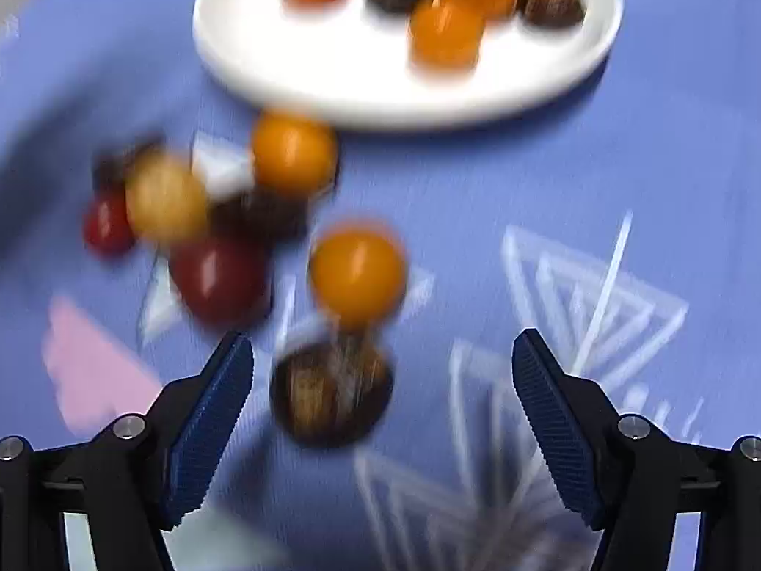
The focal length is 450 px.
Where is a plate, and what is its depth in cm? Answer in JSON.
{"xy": [352, 73], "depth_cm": 22.8}
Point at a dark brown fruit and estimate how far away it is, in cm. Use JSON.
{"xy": [330, 395], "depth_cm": 14.0}
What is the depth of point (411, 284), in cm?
17.8
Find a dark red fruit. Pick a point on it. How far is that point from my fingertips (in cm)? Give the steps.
Where the fingertips would meet: pixel (388, 344), depth: about 12.9 cm
Dark red fruit: pixel (220, 278), depth: about 15.3 cm
Ahead = object depth - fingertip depth = 15.3 - 12.9 = 2.4 cm
Right of the fingertips: about -5.9 cm
Down from the fingertips: about -1.6 cm
Distance = sqrt(ahead^2 + right^2 + down^2) = sqrt(2.4^2 + (-5.9)^2 + (-1.6)^2) = 6.6 cm
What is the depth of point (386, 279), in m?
0.153
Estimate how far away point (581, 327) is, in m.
0.160
